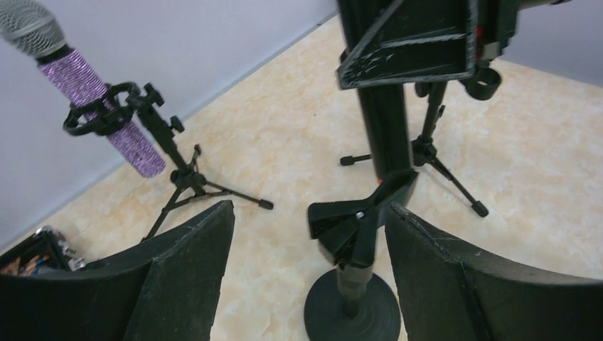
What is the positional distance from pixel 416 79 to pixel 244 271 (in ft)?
1.06

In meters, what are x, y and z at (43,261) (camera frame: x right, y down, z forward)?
(-0.354, 0.122, 0.408)

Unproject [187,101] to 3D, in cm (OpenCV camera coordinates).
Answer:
(-24.6, -14.4, 63.4)

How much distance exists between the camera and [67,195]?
0.53m

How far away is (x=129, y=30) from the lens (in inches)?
19.24

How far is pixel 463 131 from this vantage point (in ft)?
1.66

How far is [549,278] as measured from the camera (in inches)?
2.40

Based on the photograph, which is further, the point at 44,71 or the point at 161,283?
the point at 44,71

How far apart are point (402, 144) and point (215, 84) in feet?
1.75

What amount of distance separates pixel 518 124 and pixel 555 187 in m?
0.13

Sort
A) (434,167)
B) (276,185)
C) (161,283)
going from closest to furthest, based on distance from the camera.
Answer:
1. (161,283)
2. (434,167)
3. (276,185)

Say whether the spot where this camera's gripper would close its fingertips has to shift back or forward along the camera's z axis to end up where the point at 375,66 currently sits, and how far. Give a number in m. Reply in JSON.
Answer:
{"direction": "forward", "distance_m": 0.047}

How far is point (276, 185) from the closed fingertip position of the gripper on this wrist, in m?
0.34

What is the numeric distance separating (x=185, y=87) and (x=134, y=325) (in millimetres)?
622

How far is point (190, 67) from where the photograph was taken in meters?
0.60

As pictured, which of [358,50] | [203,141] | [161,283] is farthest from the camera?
[203,141]

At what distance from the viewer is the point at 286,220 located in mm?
443

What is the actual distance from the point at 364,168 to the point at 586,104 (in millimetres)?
394

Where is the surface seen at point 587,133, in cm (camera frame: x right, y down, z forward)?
(43.9, -5.8, 47.4)

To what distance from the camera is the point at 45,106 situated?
456 millimetres

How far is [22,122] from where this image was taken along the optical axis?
0.44 m

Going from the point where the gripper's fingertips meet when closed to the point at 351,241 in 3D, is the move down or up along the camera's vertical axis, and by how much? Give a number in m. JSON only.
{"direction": "down", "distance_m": 0.021}

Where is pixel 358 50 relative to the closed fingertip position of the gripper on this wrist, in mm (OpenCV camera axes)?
(32, -95, 43)

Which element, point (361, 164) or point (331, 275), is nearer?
point (331, 275)

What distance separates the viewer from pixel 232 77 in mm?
687

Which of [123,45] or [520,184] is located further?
[123,45]

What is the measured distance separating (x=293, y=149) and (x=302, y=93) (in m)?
0.15
